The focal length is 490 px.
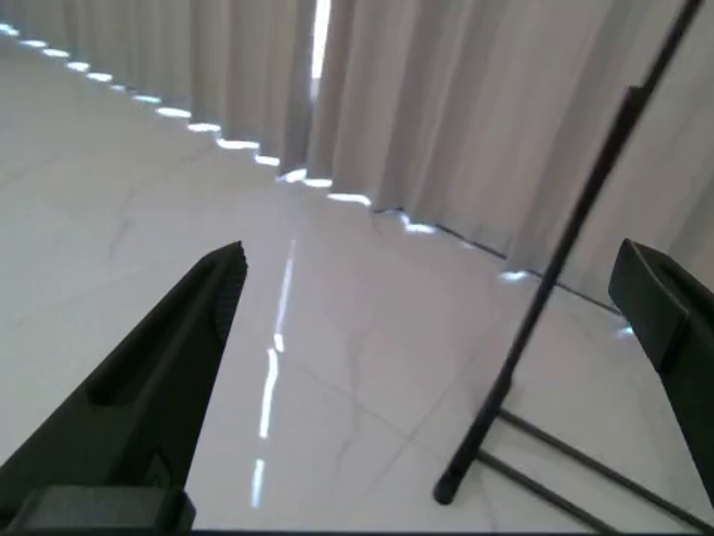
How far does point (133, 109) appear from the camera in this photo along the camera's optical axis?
213.6 centimetres

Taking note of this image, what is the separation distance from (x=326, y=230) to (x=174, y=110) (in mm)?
1079

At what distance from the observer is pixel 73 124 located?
189.7 cm

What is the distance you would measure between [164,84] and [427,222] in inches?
53.10

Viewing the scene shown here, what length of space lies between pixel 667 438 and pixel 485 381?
1.516 feet

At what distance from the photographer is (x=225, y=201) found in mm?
1638

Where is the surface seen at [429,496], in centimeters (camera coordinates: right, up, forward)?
(13.6, -42.6, 88.2)

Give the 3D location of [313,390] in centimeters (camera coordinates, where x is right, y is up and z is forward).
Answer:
(-9.2, -26.5, 104.4)

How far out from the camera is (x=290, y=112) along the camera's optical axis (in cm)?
179.6

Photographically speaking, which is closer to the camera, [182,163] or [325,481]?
[325,481]

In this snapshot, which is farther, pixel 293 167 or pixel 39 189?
pixel 293 167

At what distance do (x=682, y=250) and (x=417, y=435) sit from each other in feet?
3.18

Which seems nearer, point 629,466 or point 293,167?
point 629,466

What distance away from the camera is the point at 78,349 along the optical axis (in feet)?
3.32

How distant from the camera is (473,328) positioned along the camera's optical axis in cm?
133.8

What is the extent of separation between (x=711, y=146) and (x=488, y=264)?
716mm

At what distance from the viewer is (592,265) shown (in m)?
1.52

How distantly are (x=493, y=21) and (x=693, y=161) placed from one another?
2.248ft

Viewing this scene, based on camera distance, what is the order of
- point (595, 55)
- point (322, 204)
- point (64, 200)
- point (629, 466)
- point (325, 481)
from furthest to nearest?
point (322, 204) → point (64, 200) → point (595, 55) → point (629, 466) → point (325, 481)

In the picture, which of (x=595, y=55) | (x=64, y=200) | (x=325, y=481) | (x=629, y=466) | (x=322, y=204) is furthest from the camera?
(x=322, y=204)

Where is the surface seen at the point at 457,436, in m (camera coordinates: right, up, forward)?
(0.216, -0.361, 1.012)

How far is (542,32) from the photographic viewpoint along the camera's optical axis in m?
1.30

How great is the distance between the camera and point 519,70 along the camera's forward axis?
4.548 feet
